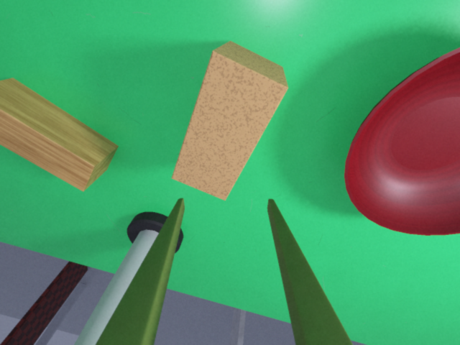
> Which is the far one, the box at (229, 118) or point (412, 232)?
Point (412, 232)
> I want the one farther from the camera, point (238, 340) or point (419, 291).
Point (238, 340)
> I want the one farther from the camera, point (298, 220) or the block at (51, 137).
Point (298, 220)
